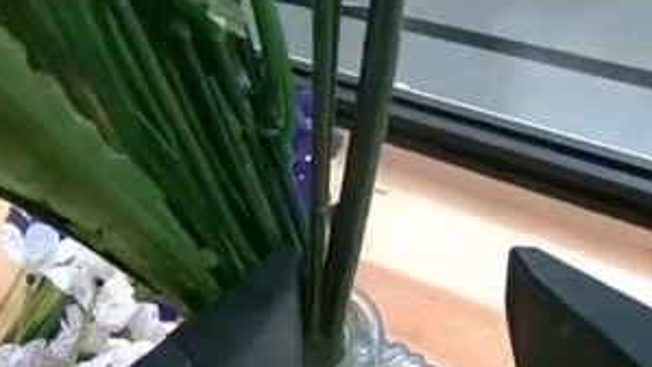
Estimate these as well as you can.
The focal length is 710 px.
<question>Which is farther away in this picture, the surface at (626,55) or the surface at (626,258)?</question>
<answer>surface at (626,55)</answer>
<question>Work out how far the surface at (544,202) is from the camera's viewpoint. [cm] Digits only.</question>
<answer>31</answer>
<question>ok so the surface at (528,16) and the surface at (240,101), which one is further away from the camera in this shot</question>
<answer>surface at (528,16)</answer>
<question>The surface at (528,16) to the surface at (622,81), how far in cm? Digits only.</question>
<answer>41</answer>
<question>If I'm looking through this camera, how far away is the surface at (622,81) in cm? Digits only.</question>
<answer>175</answer>
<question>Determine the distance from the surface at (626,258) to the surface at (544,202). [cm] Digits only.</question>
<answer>4</answer>
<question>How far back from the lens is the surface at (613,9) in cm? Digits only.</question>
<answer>200</answer>
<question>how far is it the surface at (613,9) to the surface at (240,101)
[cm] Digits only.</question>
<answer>213</answer>
